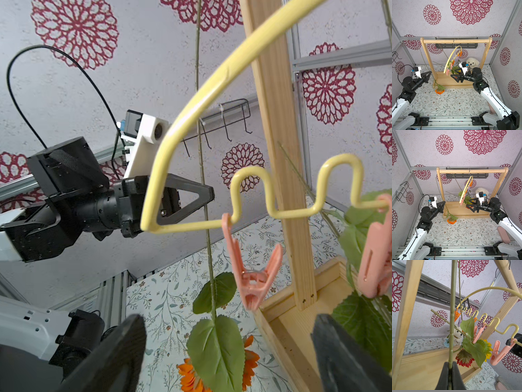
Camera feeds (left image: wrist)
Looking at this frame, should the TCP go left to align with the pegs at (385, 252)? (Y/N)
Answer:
N.
